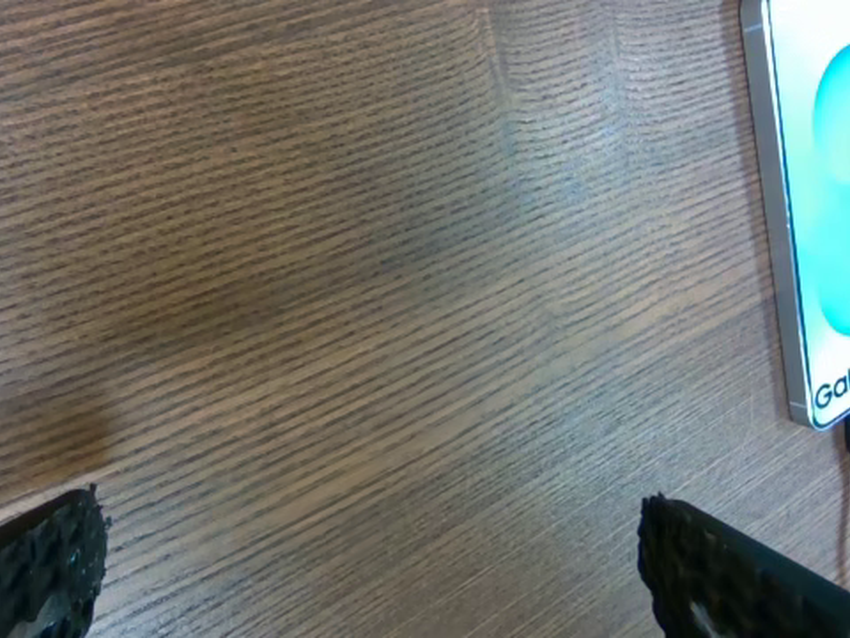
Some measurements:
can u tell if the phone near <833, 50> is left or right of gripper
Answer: I'd say right.
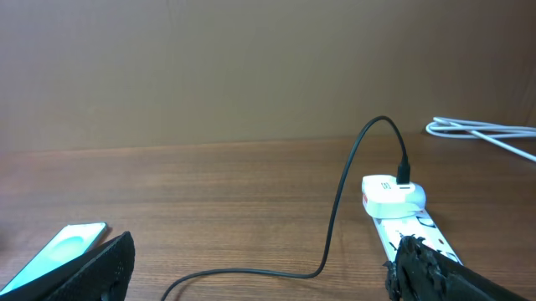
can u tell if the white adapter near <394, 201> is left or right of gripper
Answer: I'd say right.
